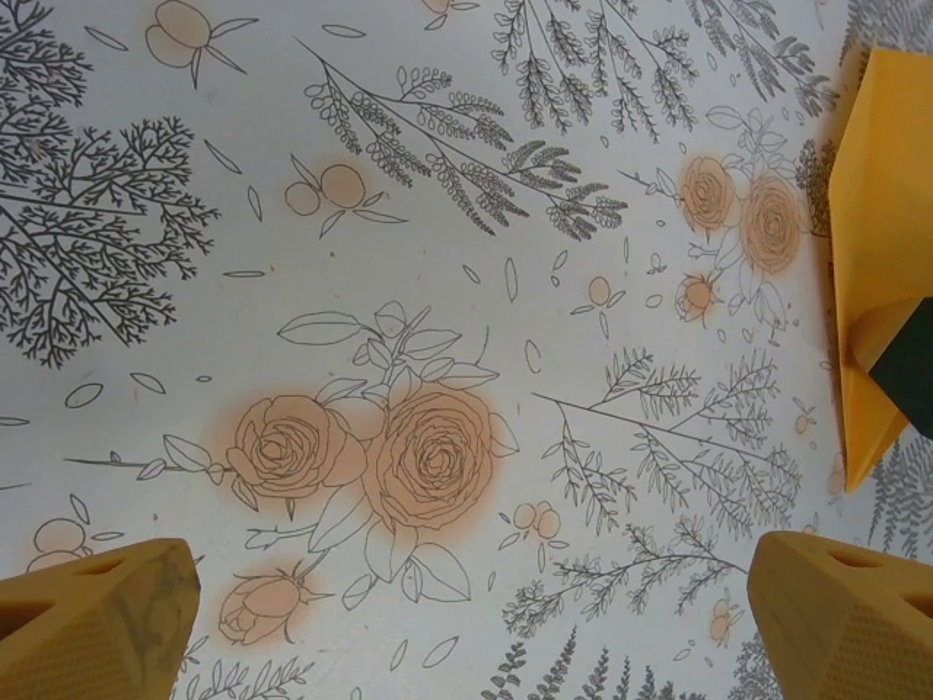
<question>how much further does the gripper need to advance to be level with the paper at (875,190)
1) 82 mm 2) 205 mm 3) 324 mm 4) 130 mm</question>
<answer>2) 205 mm</answer>
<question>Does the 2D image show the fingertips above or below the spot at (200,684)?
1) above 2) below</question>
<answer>1) above</answer>
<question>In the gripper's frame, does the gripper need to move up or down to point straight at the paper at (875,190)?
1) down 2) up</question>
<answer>2) up</answer>
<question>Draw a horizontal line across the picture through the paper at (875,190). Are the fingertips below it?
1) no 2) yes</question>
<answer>2) yes</answer>
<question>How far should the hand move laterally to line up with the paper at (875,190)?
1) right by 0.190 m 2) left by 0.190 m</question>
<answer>1) right by 0.190 m</answer>
